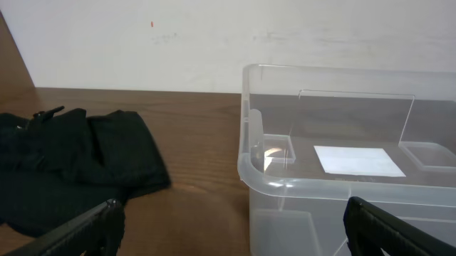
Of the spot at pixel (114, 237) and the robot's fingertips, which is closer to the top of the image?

The robot's fingertips

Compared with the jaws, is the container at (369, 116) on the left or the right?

Right

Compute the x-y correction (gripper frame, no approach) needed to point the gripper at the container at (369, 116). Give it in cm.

24.4 cm to the right and 8.6 cm down

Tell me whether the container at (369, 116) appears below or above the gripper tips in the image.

Above

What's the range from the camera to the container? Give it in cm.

40.1 cm

